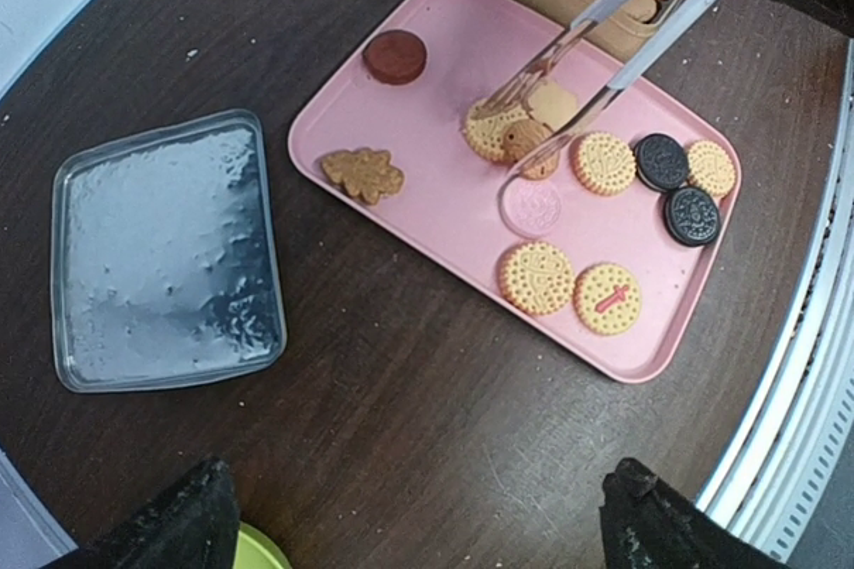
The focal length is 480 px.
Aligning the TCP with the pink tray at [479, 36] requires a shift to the right.
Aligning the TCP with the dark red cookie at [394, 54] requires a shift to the left.
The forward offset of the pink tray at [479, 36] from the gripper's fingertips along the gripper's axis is 12.9 inches.
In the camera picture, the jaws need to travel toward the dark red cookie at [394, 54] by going up.
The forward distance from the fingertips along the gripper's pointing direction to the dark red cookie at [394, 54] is 11.6 inches.
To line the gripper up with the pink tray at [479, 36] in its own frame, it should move 1.9 inches right and 3.7 inches up.
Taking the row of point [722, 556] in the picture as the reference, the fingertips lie above it.
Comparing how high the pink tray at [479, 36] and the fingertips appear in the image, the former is higher.
